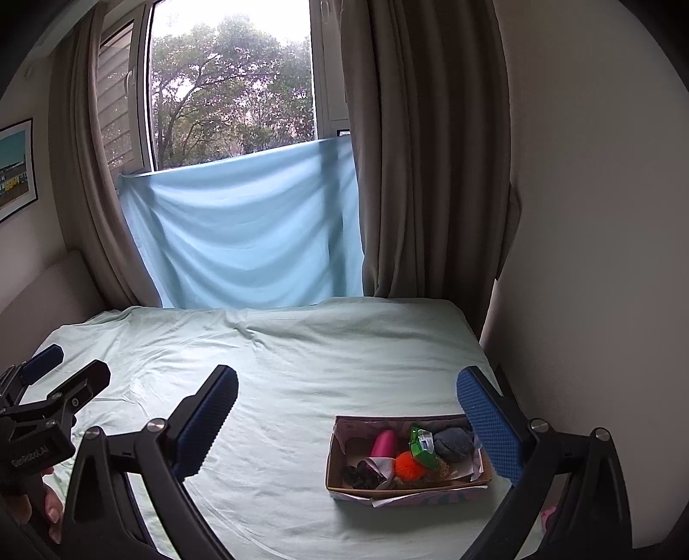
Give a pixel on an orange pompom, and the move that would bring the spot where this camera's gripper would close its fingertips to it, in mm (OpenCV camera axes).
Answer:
(408, 465), offset (127, 306, 312)

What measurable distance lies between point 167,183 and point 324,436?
1.25 meters

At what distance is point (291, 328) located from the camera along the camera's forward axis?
89.6 centimetres

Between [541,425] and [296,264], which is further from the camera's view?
[296,264]

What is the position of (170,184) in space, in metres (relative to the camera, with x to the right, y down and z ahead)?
(-0.826, -0.523, 0.975)

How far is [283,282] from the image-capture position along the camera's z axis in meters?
1.25

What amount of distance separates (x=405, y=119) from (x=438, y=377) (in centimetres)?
77.9

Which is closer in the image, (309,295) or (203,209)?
(203,209)

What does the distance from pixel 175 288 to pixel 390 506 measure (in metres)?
1.45

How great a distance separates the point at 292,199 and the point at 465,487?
1.11 m

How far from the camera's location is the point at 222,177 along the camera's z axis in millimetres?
979

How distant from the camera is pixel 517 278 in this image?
786 mm

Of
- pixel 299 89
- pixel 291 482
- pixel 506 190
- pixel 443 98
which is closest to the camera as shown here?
pixel 291 482

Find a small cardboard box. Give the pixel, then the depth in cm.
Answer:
[339,456], 49.4 cm

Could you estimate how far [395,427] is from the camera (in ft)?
1.71

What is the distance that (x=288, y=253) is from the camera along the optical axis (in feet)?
3.85

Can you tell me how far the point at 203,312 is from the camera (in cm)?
104.5

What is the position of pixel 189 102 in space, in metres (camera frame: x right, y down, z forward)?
(-0.708, -0.875, 0.804)

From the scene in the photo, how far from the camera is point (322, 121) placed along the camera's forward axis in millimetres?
885

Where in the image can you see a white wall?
(581, 215)
